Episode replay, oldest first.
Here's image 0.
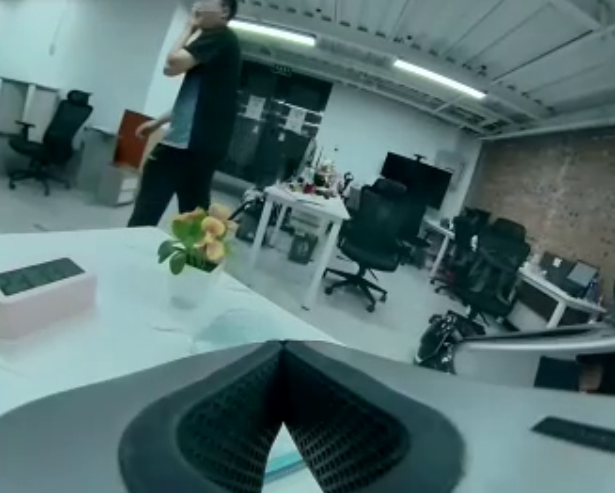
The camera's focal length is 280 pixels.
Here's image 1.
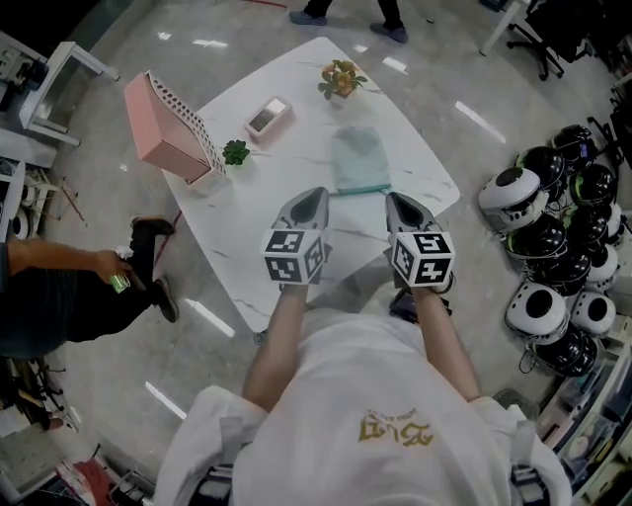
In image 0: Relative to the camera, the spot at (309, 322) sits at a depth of 6.5 feet.
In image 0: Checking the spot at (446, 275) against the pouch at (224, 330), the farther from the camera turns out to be the spot at (446, 275).
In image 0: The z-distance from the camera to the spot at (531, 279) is 7.1 feet.
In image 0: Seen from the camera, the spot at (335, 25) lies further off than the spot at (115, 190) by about 1.4 feet.
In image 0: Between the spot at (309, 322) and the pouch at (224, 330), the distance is 5.7 feet.
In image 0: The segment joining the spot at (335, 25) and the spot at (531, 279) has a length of 11.3 feet.
